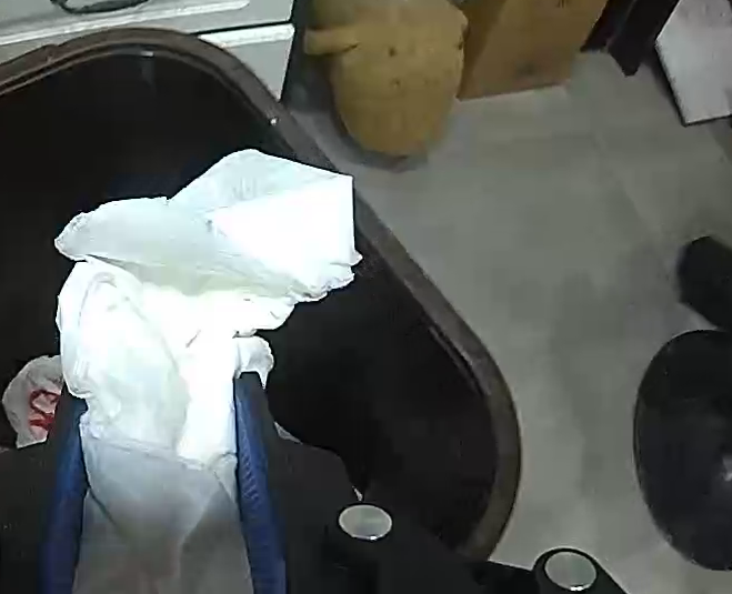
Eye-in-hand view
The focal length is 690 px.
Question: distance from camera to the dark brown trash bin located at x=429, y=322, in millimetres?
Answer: Roughly 279 millimetres

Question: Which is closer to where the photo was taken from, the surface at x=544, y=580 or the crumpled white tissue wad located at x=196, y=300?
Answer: The surface at x=544, y=580

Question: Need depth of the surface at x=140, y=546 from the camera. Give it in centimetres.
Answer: Roughly 11.0 centimetres

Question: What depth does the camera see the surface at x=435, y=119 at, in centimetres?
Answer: Roughly 93.7 centimetres

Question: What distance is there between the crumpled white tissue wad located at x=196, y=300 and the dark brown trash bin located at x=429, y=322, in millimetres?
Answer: Roughly 164 millimetres

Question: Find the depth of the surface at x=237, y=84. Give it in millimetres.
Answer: Roughly 308 millimetres

